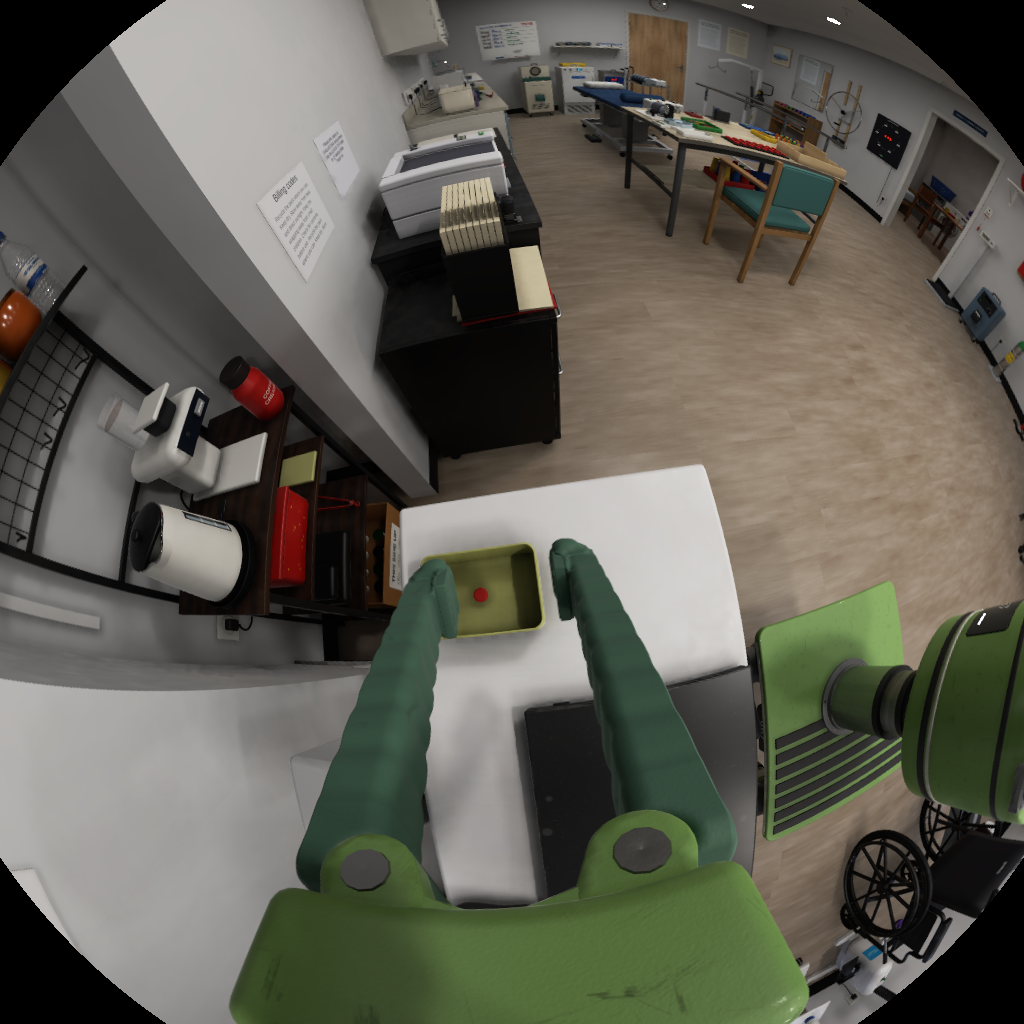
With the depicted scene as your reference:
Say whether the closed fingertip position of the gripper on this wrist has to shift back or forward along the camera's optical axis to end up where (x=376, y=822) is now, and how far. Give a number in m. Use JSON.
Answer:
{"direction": "back", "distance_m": 0.177}

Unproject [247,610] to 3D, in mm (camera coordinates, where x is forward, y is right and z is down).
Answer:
(558, -495, 184)

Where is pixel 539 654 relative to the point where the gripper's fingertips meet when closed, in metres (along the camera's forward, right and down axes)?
(0.113, 0.032, 0.094)

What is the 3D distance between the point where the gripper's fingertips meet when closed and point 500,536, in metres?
0.157

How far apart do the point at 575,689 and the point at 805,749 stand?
771 millimetres

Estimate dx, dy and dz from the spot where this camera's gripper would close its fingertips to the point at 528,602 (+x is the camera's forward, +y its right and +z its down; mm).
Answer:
(129, 22, 45)

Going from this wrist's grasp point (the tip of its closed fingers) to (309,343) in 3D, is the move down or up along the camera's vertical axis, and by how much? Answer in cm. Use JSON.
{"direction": "up", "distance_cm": 38.7}

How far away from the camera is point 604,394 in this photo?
4.909 feet

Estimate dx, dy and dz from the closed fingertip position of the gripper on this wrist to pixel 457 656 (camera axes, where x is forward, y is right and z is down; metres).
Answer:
(0.122, -0.049, 0.101)

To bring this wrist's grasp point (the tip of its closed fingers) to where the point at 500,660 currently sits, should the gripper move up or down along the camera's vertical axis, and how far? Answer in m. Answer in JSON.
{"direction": "down", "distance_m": 0.101}

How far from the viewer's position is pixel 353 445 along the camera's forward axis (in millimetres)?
1291

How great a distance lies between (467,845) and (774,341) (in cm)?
227.8

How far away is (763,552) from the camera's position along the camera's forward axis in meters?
1.201

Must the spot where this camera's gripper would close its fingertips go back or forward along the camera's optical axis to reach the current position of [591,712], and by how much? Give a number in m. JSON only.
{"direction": "forward", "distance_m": 0.068}

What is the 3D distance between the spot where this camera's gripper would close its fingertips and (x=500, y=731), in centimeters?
19.5

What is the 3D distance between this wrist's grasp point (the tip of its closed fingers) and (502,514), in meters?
0.168

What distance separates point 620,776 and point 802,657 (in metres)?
0.909

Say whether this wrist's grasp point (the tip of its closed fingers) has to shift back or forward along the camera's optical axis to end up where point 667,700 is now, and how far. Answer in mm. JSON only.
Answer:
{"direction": "back", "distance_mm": 150}

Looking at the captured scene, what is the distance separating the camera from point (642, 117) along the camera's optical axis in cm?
131.4

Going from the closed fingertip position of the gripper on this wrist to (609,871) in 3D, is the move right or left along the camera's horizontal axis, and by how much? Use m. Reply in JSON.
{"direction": "right", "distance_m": 0.020}
